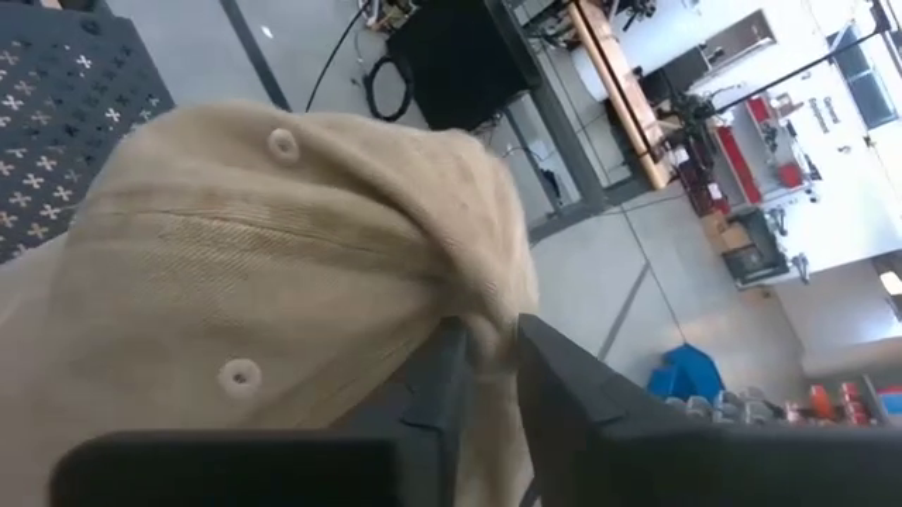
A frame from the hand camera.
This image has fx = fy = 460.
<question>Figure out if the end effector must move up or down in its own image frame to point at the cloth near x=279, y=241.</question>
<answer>up</answer>
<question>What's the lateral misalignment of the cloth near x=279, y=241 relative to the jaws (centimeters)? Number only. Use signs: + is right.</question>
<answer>-5.2</answer>
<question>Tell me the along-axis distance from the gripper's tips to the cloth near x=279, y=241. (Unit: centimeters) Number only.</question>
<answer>1.0</answer>
